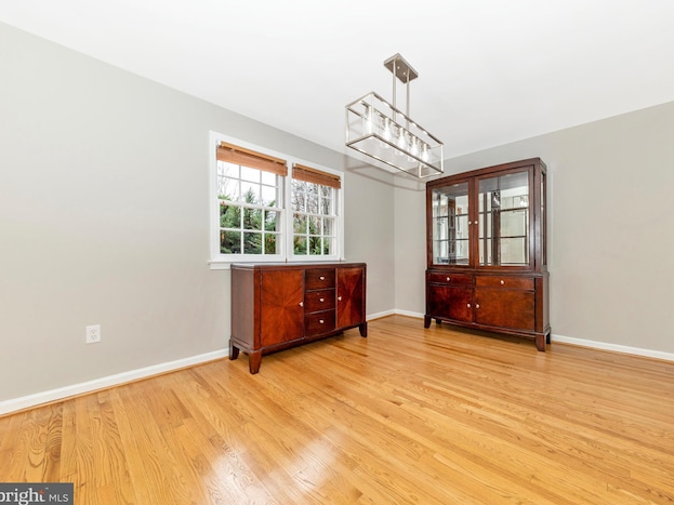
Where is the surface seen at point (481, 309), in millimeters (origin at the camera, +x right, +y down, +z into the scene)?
(1634, 645, 3262)

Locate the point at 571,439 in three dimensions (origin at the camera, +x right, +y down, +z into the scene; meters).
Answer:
(1.23, 0.98, 1.53)

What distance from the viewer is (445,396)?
199 centimetres

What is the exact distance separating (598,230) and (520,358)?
5.29 feet

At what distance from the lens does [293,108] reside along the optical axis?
109 inches

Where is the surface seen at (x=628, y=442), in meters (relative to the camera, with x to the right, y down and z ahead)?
(1.50, 0.98, 1.50)

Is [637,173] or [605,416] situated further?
[637,173]

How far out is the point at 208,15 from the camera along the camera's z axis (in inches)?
67.6

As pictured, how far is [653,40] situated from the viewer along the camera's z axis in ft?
6.25

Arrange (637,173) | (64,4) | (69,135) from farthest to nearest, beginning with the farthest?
(637,173), (69,135), (64,4)

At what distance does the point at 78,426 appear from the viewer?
1.63 metres

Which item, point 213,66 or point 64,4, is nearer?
point 64,4

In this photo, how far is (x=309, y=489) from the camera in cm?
121

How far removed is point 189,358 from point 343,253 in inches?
84.6

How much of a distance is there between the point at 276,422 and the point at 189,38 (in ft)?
8.20

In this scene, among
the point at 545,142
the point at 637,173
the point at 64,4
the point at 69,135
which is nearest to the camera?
the point at 64,4

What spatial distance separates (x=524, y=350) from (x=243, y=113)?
368cm

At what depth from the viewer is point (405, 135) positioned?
217 centimetres

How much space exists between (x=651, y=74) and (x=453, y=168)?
81.1 inches

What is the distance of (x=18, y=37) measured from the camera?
1801mm

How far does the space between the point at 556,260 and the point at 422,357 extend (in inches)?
78.1

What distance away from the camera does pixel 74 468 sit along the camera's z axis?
1.30 m

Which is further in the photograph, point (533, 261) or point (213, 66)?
point (533, 261)
